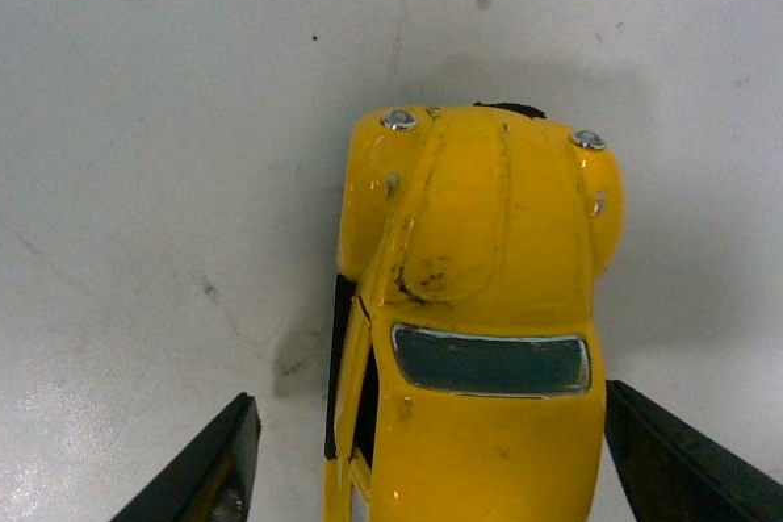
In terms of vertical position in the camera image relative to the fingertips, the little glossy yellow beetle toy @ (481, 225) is further up.
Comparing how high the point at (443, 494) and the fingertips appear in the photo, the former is lower.
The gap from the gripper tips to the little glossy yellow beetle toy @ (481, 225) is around 4 centimetres.
